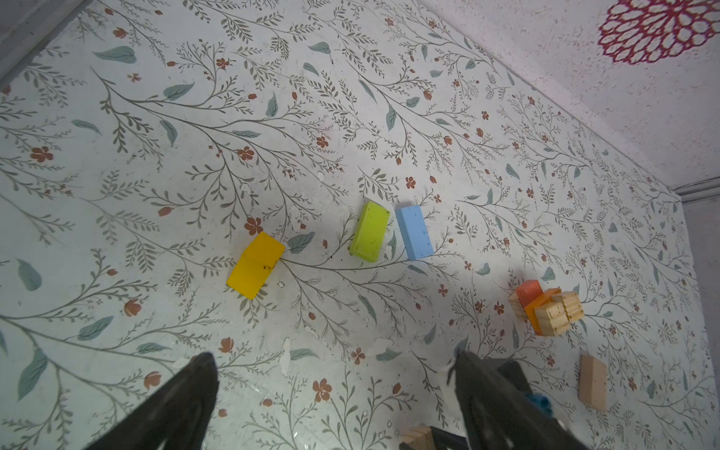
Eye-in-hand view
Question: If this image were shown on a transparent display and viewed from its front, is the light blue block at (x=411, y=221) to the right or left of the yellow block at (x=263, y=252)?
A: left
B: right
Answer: B

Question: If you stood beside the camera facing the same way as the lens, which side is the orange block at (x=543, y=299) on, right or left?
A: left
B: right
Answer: B

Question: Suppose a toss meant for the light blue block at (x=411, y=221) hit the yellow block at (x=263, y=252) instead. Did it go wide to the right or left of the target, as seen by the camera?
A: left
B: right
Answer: A

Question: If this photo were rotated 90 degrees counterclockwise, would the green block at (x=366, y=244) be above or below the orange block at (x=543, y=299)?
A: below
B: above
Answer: A

